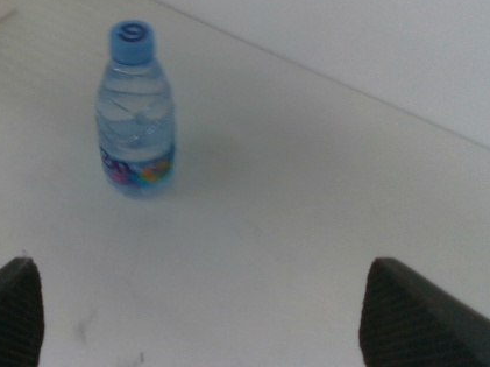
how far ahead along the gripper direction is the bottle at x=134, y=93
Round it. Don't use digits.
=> eleven inches
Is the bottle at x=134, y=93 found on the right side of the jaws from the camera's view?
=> nope
